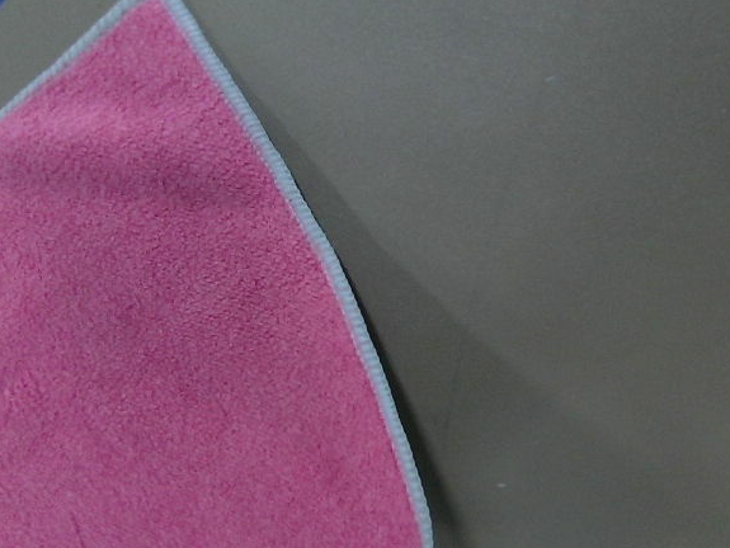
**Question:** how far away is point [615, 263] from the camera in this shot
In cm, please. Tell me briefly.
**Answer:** The distance from the camera to point [615, 263] is 18.3 centimetres.

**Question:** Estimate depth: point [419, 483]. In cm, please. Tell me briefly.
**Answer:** Point [419, 483] is at a depth of 19.2 centimetres.

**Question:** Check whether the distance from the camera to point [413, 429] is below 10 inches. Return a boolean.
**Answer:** True

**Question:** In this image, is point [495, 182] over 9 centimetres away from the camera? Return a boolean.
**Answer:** True

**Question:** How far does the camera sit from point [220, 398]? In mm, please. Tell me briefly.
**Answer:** Measured from the camera, point [220, 398] is 216 millimetres away.

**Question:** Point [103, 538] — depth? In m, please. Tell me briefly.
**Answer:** Measured from the camera, point [103, 538] is 0.233 metres away.

